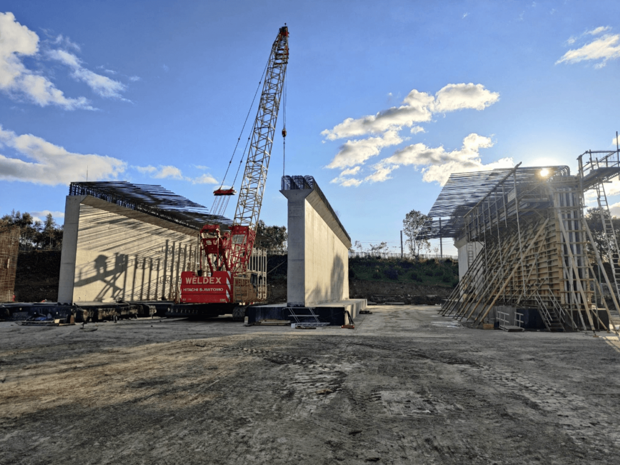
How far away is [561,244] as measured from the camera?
1620cm

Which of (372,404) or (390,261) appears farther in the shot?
(390,261)

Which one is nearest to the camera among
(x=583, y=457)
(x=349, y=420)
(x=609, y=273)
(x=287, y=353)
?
(x=583, y=457)

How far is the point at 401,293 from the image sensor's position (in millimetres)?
50822

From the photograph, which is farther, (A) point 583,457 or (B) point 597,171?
(B) point 597,171

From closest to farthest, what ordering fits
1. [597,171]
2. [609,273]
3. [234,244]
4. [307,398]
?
1. [307,398]
2. [597,171]
3. [234,244]
4. [609,273]

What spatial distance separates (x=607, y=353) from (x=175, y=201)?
77.3 feet

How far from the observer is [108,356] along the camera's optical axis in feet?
31.0

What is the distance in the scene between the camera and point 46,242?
226 ft

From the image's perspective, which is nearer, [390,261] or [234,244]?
[234,244]

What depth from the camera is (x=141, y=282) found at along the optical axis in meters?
28.4

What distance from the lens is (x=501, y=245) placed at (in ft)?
71.6

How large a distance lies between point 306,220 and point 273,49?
65.7 feet

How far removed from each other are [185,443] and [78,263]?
21.7 metres

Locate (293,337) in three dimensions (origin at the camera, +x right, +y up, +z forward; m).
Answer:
(-0.56, -3.64, 13.25)

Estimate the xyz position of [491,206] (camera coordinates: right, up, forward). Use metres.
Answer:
(11.24, 1.60, 23.62)

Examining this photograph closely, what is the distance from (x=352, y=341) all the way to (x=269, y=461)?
8.79 m

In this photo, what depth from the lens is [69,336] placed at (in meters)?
13.6

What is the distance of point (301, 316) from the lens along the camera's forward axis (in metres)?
18.1

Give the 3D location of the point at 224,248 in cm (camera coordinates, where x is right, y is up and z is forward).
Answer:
(-588, -113, 2638)

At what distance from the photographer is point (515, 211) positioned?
59.4 feet

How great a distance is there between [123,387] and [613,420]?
7147 millimetres

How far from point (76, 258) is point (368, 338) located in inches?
708
